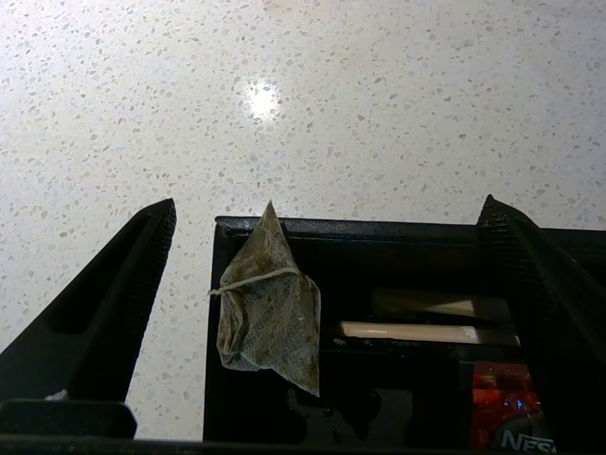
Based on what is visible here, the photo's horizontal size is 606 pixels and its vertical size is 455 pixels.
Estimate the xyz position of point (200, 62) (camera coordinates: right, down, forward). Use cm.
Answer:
(-6.6, -10.6, 26.0)

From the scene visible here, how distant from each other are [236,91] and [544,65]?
0.188 m

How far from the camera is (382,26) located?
10.17 inches

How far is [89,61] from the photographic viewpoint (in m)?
0.266

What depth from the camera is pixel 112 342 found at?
79 mm

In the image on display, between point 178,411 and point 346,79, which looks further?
point 346,79

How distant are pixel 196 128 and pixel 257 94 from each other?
0.043 metres

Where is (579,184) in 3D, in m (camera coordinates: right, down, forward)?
(0.153, -0.024, 0.227)

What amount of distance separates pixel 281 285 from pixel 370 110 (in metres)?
0.164

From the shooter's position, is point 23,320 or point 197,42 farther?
point 197,42

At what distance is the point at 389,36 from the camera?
0.842ft

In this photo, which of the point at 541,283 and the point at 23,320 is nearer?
the point at 541,283

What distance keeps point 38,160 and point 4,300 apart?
0.086 m

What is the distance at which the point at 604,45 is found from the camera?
0.247 metres

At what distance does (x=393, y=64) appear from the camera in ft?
0.829

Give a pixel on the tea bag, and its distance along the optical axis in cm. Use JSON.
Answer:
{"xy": [269, 303], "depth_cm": 11.6}

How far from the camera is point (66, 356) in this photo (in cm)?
6.8

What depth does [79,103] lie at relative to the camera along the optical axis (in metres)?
0.258
